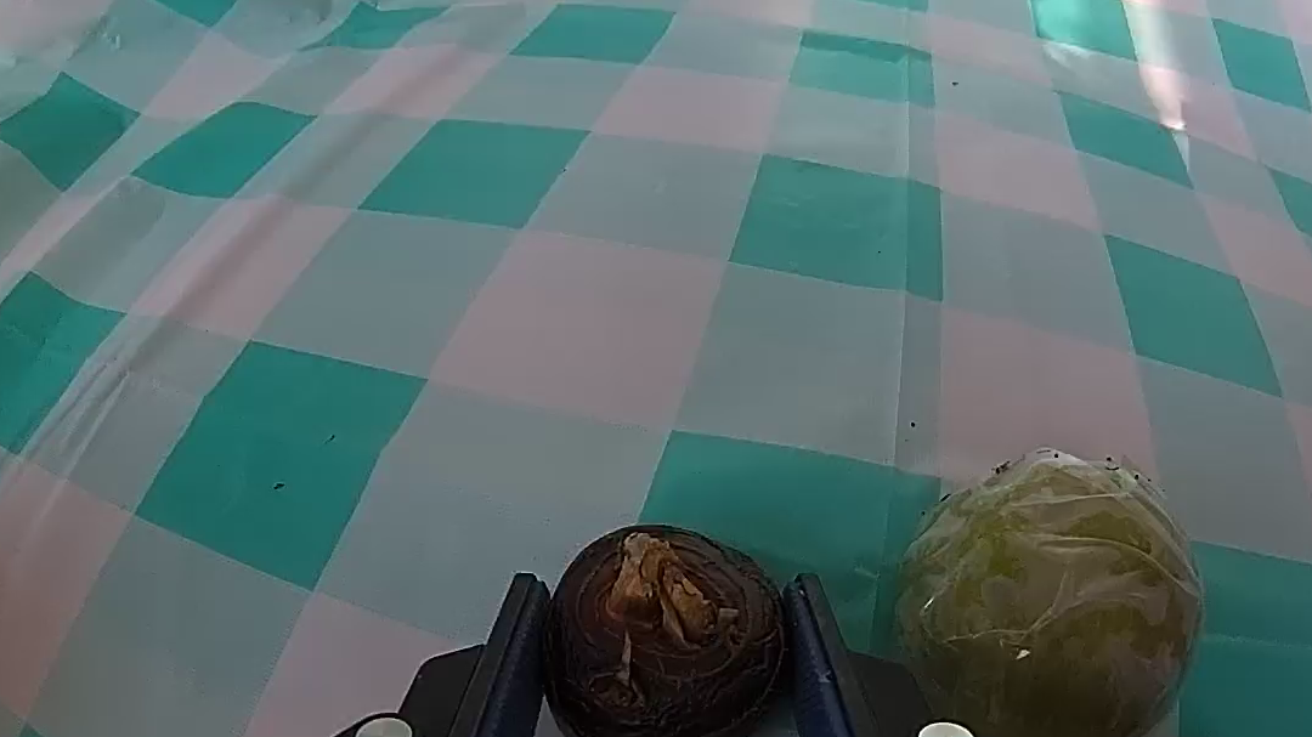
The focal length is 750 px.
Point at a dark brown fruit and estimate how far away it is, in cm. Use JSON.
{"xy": [665, 636], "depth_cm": 10.1}
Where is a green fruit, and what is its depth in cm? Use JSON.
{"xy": [1050, 593], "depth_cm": 9.6}
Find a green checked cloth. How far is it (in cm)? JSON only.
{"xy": [429, 159], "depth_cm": 22.2}
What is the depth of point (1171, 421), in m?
0.157
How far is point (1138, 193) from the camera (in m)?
0.223
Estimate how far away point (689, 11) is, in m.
0.303
